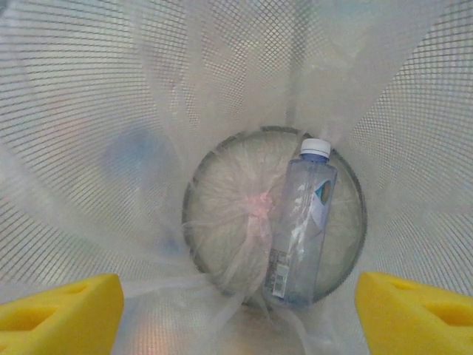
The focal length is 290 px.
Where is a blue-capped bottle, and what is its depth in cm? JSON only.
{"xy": [299, 231], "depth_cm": 30.1}
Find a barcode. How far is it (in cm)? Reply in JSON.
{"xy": [281, 269], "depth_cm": 29.6}
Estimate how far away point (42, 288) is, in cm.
15.0
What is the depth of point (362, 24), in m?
0.161
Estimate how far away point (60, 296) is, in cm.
7.4
